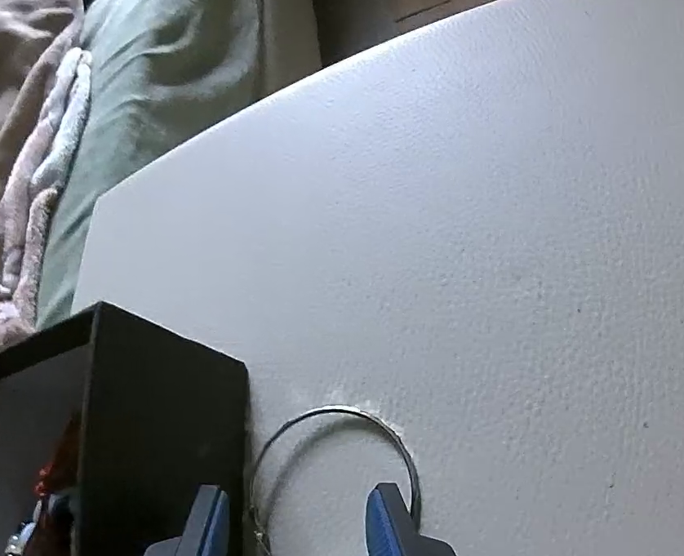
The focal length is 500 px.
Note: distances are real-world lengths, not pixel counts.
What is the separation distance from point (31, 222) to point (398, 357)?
29.5 centimetres

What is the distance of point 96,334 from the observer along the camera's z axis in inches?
4.31

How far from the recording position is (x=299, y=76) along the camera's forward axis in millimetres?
679

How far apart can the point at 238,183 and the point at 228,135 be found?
3.4 centimetres

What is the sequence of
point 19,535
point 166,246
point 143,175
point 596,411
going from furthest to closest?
point 143,175 > point 166,246 > point 19,535 > point 596,411

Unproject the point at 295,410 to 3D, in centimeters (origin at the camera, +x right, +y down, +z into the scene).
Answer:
(-1.3, 3.8, 14.2)

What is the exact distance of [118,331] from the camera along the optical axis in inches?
4.54

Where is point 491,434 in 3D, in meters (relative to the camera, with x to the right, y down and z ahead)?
(0.036, 0.036, 0.112)

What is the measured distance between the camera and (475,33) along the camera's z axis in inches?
6.58

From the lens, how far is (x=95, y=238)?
0.250 m

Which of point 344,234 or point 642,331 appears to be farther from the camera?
point 344,234

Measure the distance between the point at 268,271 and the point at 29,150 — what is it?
30.2 centimetres

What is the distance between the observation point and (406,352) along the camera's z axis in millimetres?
132

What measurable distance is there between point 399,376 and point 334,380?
20 millimetres

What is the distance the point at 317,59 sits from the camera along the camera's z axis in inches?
30.78

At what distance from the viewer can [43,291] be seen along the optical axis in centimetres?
27.8

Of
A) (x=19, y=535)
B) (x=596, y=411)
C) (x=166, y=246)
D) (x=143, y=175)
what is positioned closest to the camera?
(x=596, y=411)

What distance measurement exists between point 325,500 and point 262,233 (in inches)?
3.79

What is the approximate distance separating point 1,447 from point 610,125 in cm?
23.9

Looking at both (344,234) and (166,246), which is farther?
(166,246)

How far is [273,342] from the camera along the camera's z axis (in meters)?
0.157

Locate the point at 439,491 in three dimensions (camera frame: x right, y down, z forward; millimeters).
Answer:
(24, 50, 112)

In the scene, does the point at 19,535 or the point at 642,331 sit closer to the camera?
the point at 642,331
